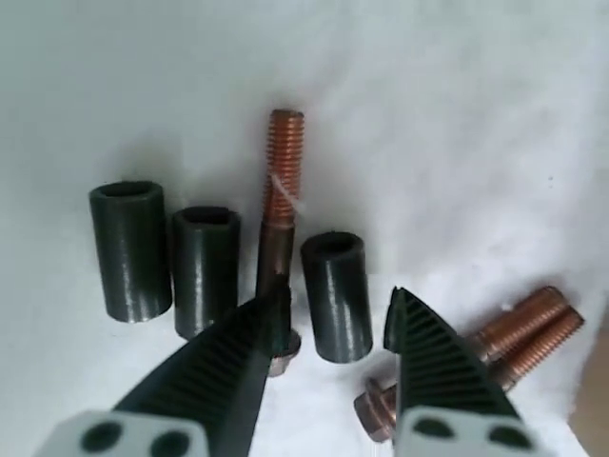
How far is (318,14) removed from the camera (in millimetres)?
106

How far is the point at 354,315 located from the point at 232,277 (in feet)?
0.12

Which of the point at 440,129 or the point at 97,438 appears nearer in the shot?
the point at 97,438

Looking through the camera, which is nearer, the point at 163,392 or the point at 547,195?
the point at 163,392

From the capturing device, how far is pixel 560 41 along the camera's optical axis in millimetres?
114

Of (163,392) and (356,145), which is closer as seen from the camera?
(163,392)

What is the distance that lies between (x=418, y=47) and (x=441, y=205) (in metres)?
0.04

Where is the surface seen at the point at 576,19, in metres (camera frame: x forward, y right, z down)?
(0.113, 0.069, -0.055)

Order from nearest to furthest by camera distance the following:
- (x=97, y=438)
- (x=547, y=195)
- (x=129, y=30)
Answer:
(x=97, y=438) → (x=129, y=30) → (x=547, y=195)

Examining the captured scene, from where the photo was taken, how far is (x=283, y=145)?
11.1 centimetres

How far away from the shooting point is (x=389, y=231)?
12.9cm

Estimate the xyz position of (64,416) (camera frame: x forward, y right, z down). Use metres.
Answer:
(0.141, -0.082, 0.062)

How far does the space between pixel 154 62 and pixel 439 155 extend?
0.260ft

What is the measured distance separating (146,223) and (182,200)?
13mm

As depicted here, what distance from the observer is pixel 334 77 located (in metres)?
0.11

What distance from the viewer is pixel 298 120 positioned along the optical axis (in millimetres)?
109

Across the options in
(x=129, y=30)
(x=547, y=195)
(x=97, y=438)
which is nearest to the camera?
(x=97, y=438)

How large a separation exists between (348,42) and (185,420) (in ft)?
0.31

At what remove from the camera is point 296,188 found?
0.385ft

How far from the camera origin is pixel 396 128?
0.387ft

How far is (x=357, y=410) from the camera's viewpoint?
0.14 m

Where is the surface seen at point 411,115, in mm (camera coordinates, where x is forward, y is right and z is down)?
(117, 27, -31)

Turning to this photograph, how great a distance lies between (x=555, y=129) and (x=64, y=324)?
0.15m
